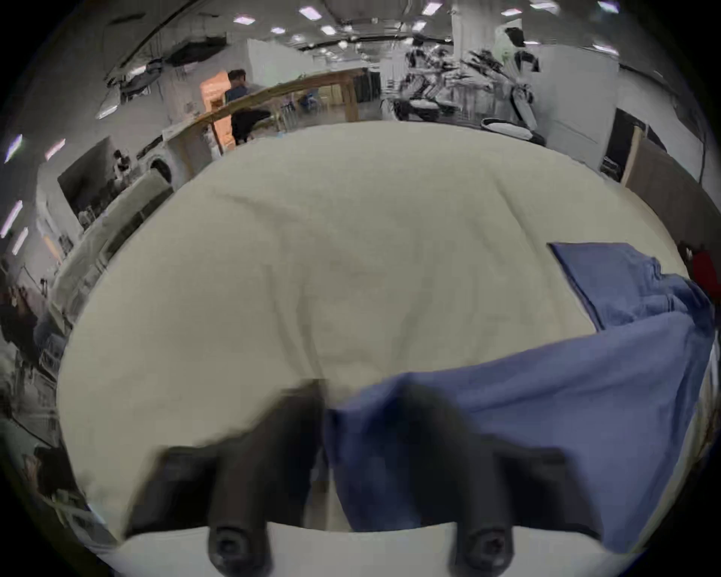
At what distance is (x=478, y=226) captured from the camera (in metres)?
0.19

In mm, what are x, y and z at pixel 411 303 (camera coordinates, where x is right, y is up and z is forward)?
(35, -10, 145)

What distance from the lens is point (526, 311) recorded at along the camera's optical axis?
12.9 centimetres

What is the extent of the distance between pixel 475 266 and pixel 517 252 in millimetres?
57

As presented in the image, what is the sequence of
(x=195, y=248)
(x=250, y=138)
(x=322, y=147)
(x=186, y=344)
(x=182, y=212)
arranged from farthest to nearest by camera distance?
(x=250, y=138) > (x=322, y=147) > (x=182, y=212) > (x=195, y=248) > (x=186, y=344)

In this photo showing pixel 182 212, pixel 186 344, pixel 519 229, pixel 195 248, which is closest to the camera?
pixel 186 344

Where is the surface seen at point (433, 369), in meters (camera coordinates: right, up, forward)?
(0.042, -0.046, 0.114)

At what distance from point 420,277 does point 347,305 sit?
0.06 meters

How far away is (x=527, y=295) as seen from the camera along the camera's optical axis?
138 millimetres

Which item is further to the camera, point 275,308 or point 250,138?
point 250,138

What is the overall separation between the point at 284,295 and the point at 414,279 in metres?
0.10

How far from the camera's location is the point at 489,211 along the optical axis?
210mm

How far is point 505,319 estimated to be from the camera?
12.8cm

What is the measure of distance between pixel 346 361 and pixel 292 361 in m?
0.04

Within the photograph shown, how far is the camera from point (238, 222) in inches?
9.61

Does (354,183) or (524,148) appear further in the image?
(524,148)

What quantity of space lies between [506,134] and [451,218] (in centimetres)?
228.3

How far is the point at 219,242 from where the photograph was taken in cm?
22.0

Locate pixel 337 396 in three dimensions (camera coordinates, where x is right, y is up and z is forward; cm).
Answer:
(-1.2, -5.4, 9.8)

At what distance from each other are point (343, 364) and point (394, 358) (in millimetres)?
30

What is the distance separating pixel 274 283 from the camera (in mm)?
168

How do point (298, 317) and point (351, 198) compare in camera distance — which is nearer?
point (298, 317)

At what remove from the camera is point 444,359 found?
4.64 inches
